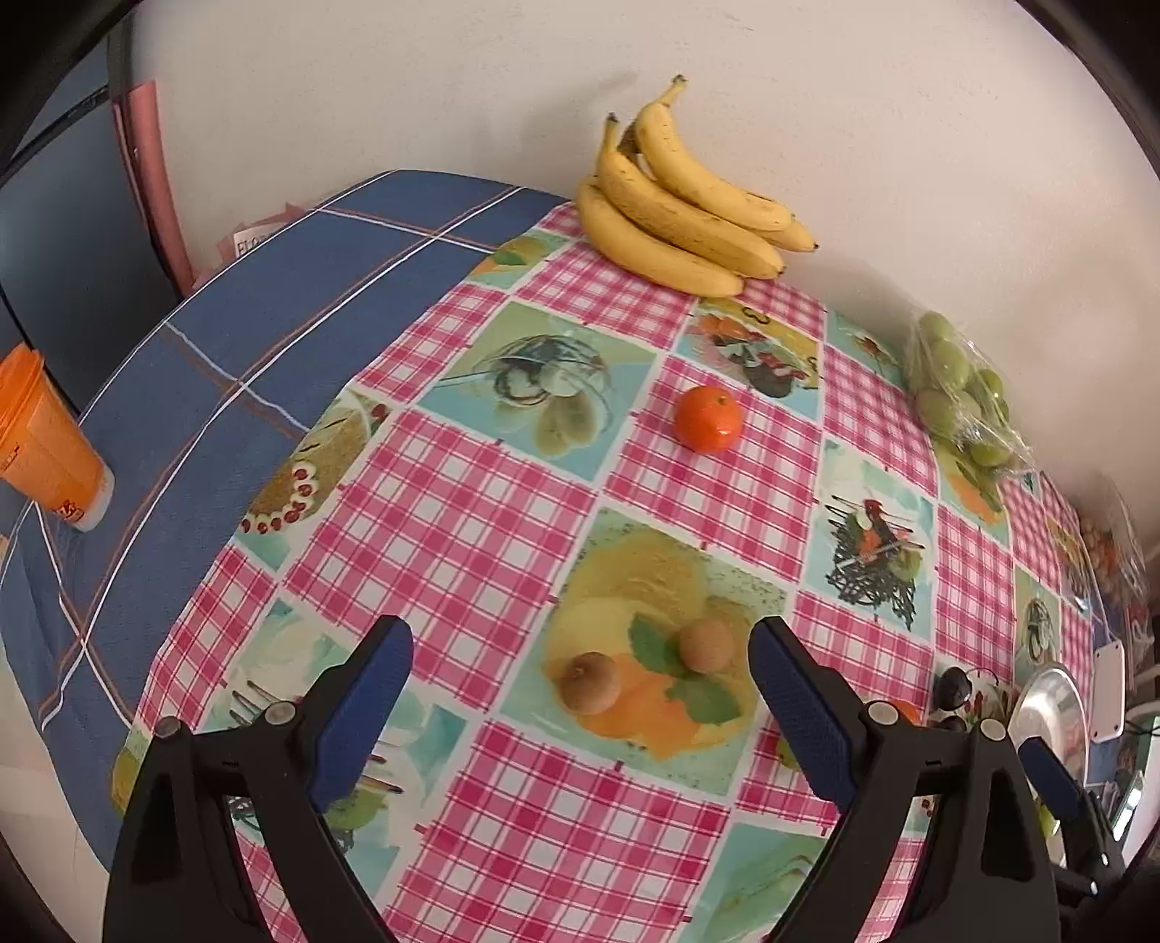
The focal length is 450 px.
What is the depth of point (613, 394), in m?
0.270
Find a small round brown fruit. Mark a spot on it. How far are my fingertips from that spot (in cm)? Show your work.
Where the fingertips would meet: at (577, 614), depth ~ 13.1 cm
Small round brown fruit: at (589, 682), depth ~ 16.6 cm
Forward = object depth - fingertip depth = 16.6 - 13.1 = 3.5 cm
Right of the fingertips ~ 0.5 cm
Down from the fingertips ~ 3.8 cm
Straight-line distance = sqrt(forward**2 + right**2 + down**2) = sqrt(3.5**2 + 0.5**2 + 3.8**2) = 5.2 cm
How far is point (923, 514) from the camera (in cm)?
26.1
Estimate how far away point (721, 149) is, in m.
0.312
